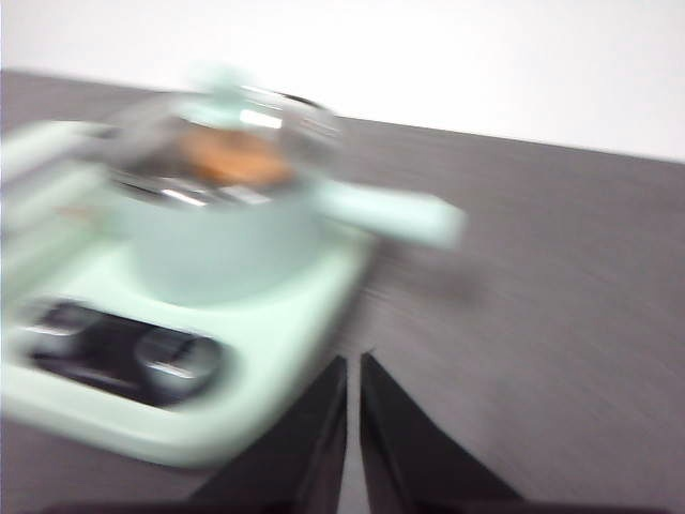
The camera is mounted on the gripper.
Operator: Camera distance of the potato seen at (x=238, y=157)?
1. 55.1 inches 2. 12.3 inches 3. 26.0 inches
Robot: 2
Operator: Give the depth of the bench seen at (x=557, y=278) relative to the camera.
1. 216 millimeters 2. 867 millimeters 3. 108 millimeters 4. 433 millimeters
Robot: 4
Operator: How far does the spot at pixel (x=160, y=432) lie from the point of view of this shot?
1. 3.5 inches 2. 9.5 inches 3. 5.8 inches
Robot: 2
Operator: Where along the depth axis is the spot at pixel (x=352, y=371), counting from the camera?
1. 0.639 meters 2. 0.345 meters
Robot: 2
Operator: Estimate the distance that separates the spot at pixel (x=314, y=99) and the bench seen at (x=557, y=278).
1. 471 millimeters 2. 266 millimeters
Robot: 1
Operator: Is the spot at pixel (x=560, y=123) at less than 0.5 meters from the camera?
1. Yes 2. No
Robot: 2
